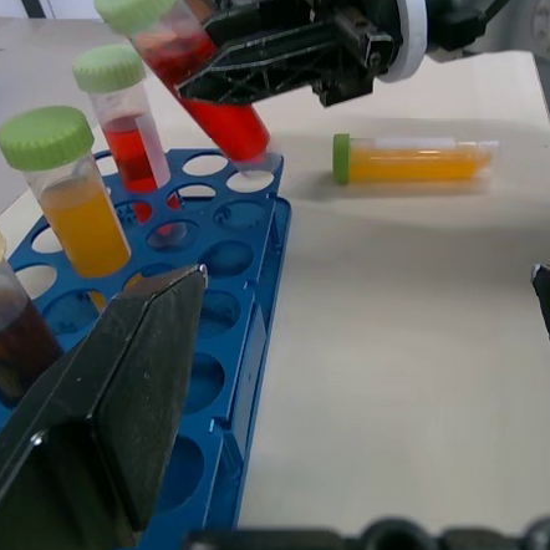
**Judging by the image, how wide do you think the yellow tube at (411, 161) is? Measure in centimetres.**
3.2 cm.

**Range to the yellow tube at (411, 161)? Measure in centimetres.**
34.4 cm.

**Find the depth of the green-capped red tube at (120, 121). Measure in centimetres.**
25.6 cm.

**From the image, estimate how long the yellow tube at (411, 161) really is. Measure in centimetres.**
11.2 cm.

